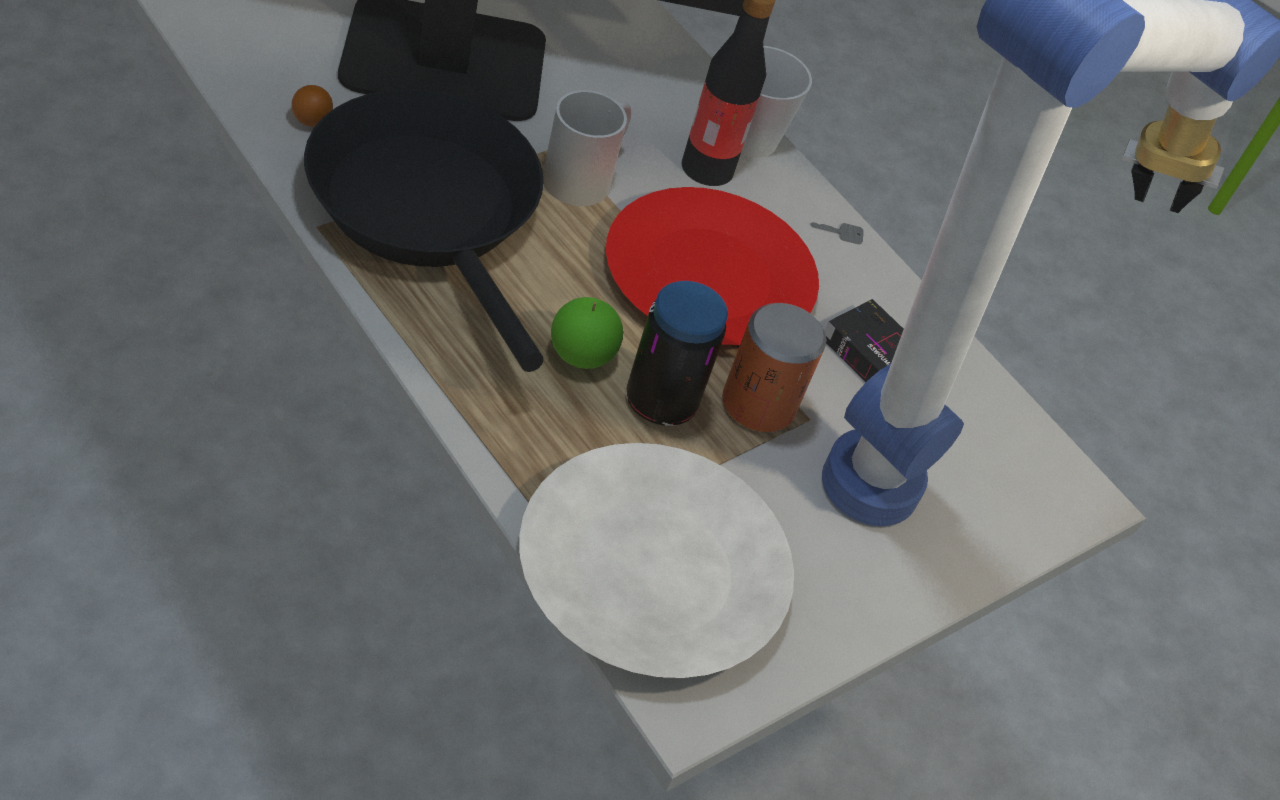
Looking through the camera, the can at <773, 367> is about 1.42 m away.
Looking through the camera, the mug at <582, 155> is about 1.59 m away.
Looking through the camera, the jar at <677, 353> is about 1.39 m away.
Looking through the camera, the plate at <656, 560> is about 1.37 m away.
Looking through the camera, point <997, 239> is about 1.15 m away.
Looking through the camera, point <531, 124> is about 1.71 m away.
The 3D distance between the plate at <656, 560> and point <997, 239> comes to 0.42 m.
